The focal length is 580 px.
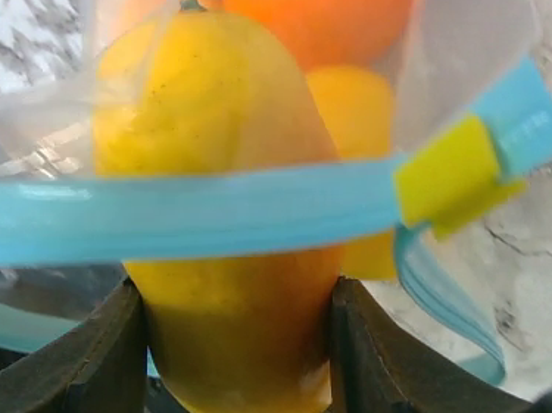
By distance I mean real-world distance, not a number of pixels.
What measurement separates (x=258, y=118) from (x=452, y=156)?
0.123 ft

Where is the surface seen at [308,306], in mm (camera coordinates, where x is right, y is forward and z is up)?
(7, 127, -22)

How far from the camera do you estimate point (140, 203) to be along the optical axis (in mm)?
100

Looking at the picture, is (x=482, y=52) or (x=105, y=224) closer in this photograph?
(x=105, y=224)

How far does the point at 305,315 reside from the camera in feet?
0.418

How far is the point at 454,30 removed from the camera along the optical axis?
0.749ft

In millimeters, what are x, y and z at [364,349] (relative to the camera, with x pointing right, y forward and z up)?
(15, 97, -24)

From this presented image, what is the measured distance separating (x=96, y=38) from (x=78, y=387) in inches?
13.67

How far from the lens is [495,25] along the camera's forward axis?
0.218 m

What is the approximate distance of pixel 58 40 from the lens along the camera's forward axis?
16.61 inches

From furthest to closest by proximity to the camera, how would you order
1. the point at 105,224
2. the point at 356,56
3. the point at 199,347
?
the point at 356,56, the point at 199,347, the point at 105,224

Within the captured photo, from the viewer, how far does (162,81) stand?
10.5cm

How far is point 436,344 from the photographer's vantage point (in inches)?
10.88

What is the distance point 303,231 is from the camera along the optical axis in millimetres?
106

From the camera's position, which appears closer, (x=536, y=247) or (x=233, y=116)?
(x=233, y=116)

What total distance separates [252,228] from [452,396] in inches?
1.81

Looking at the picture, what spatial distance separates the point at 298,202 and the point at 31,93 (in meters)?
0.413

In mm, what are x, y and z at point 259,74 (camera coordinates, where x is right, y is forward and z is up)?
(-3, 112, 25)

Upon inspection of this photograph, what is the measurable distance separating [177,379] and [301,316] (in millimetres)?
33

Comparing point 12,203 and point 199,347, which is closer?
point 12,203

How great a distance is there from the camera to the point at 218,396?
0.429 feet

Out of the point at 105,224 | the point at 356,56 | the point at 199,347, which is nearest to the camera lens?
the point at 105,224

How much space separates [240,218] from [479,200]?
0.046m
